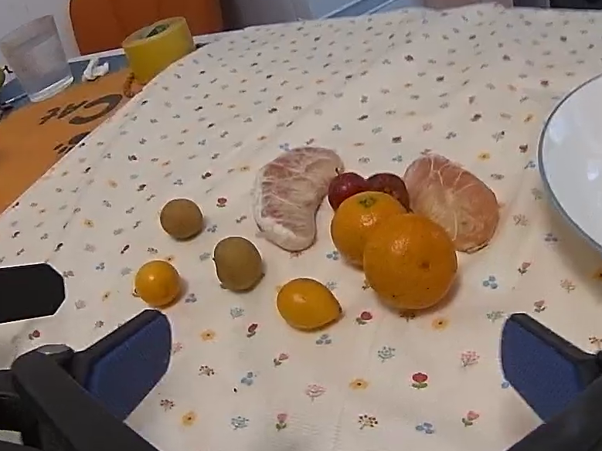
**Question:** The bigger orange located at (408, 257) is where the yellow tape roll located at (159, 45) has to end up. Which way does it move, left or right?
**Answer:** right

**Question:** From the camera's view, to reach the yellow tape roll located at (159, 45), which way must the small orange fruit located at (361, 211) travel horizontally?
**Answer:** left

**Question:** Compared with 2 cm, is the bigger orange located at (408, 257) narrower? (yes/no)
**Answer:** No

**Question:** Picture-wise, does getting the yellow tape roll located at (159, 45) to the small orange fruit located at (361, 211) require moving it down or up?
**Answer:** down

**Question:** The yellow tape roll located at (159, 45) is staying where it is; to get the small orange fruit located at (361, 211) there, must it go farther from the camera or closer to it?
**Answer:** farther

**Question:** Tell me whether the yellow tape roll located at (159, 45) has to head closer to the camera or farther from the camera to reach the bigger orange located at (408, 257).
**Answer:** closer

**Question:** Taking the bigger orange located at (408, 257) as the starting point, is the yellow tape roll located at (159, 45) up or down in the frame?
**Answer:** up

